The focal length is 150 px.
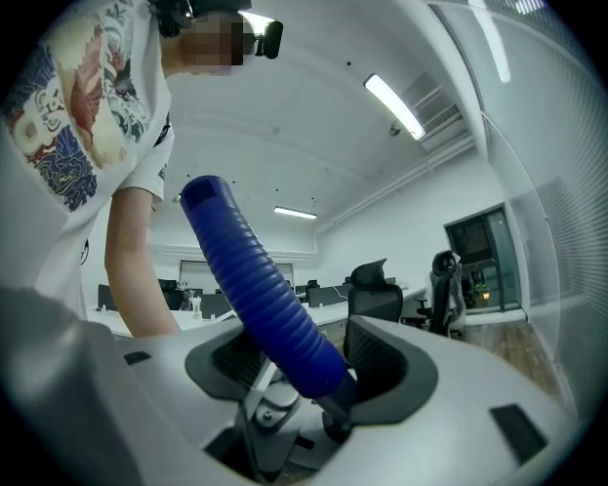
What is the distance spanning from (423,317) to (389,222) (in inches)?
98.52

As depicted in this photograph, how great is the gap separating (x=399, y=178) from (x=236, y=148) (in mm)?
3422

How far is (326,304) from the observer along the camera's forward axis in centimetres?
185.9

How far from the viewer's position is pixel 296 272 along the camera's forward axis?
514.6 cm

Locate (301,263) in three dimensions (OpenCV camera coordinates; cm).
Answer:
(-10.6, 72.3, 527.0)

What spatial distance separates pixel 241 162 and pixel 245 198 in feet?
4.21

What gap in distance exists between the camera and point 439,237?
2.19m

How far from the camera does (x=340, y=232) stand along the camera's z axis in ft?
14.88

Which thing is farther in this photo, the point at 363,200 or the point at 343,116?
the point at 363,200

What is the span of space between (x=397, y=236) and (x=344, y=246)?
5.365ft

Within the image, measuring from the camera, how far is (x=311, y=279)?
5261 mm

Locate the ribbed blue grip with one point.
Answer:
[257,278]

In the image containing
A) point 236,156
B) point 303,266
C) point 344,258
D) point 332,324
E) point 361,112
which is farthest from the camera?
point 303,266

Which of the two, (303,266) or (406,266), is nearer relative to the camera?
(406,266)

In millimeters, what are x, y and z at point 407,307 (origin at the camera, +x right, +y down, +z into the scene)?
(1968, 1236, 2318)

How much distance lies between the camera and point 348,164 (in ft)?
9.96

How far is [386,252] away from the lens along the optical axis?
315.3 cm

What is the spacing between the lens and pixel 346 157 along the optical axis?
112.81 inches
